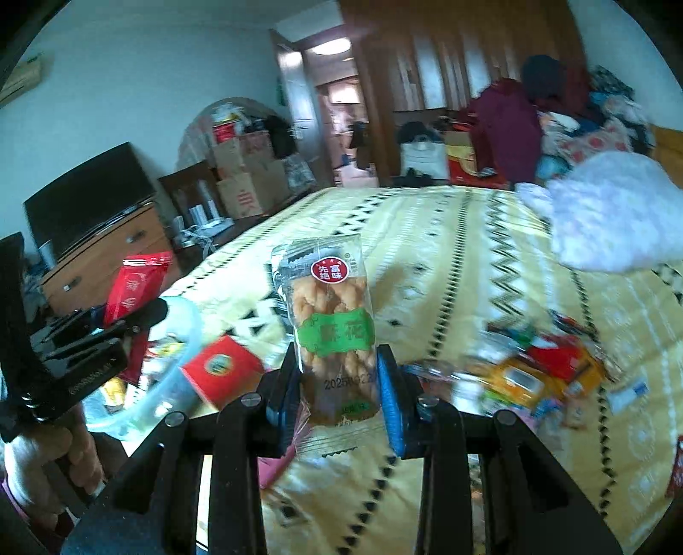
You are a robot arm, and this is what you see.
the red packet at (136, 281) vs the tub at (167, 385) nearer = the red packet
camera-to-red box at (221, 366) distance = 0.254 m
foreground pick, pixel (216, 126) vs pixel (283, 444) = pixel (283, 444)
